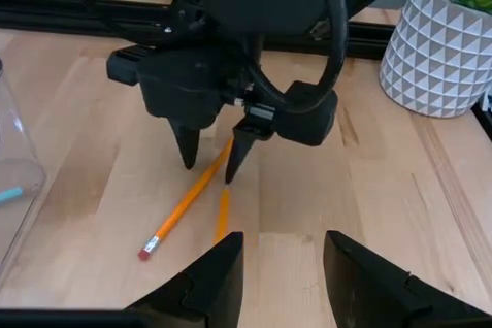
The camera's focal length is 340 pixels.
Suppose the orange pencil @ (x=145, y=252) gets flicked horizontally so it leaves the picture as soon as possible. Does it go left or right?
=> left
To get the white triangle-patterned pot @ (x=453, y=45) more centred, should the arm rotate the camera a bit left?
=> no
